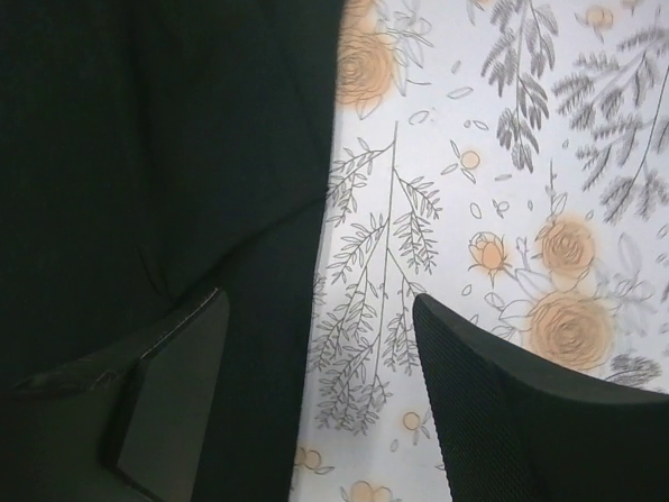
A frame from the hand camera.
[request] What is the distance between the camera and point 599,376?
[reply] 0.217 m
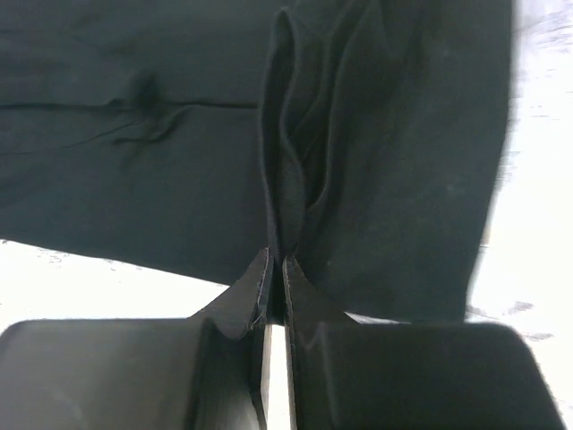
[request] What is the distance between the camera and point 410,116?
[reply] 0.213 m
